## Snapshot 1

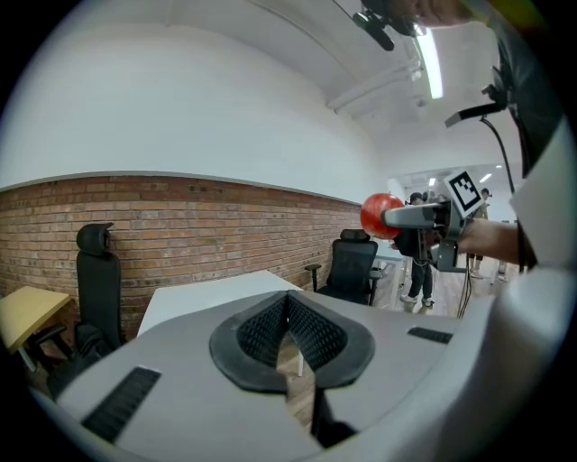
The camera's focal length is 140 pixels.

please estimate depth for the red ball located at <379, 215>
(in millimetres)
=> 178 mm
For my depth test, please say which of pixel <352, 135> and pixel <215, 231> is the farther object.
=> Pixel <352, 135>
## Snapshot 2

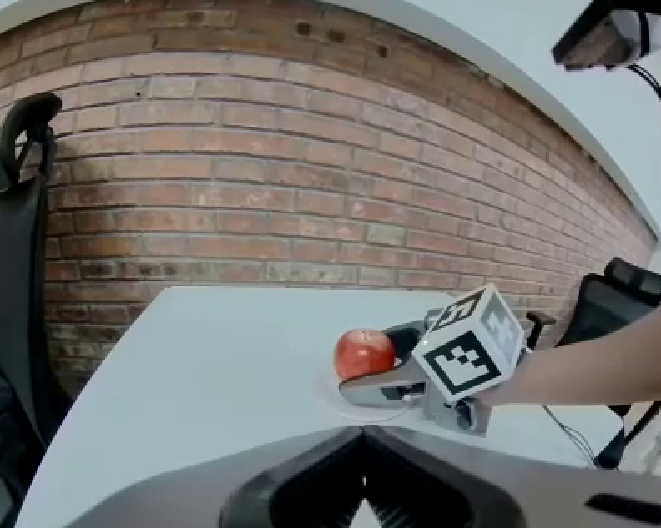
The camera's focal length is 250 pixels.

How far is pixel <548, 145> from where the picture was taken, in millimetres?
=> 687 mm
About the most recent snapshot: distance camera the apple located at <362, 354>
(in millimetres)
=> 272 mm
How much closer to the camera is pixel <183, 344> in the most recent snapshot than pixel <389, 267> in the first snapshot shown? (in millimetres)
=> 2397 mm
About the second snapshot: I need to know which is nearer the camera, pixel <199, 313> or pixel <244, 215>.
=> Pixel <199, 313>
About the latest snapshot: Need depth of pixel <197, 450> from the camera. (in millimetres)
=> 187 mm
